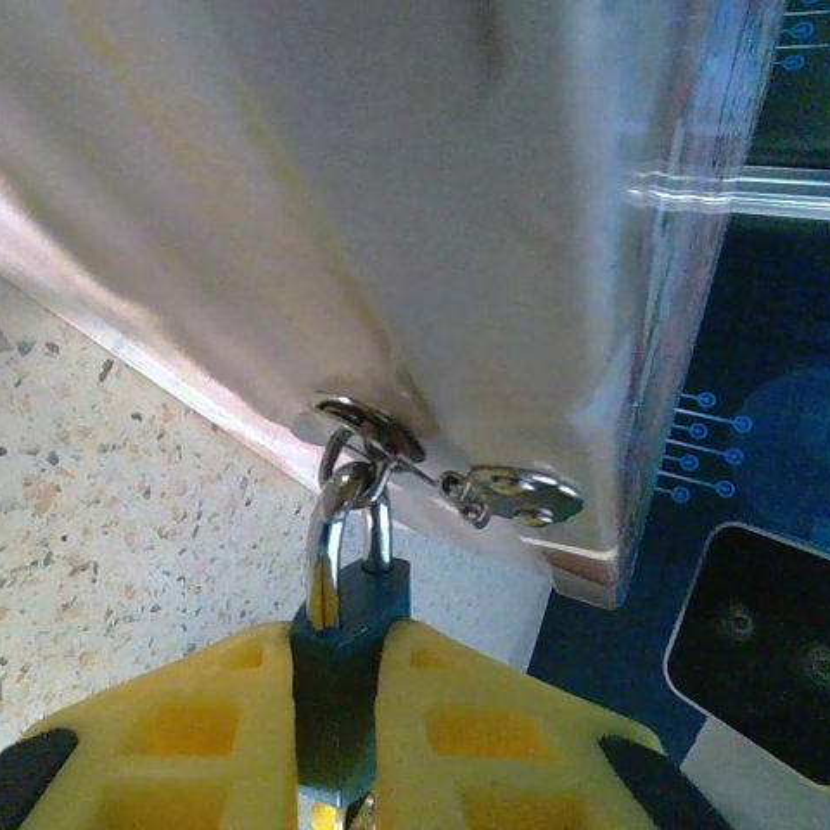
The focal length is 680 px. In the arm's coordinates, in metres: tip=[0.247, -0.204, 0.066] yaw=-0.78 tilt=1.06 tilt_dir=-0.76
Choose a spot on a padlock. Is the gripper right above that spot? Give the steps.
Padlock: at (338, 666)
Going straight down, the gripper lands at: (58, 537)
Error right in the image ≈ -0.008 m (measured parallel to the ground, though from here the point appears right of the landing spot)
Error up in the image ≈ 0.008 m (measured parallel to the ground, though from here the point appears below the landing spot)
Image right, in the arm's axes = (cos(yaw), sin(yaw)) = (cos(-0.78), sin(-0.78)) = (0.711, -0.703)
Image up, in the arm's axes = (-sin(yaw), cos(yaw)) = (0.703, 0.711)
Move = error right * image right + error up * image up = -0.008 * (0.711, -0.703) + 0.008 * (0.703, 0.711) = (0.000, 0.011) m
New position = tip + move = (0.247, -0.204) + (0.000, 0.011) = (0.247, -0.193) m
Length of the move = sqrt(0.000^2 + 0.011^2) = 0.011 m
Lined up (within 0.02 m)? 0.011 < 0.02, so yes
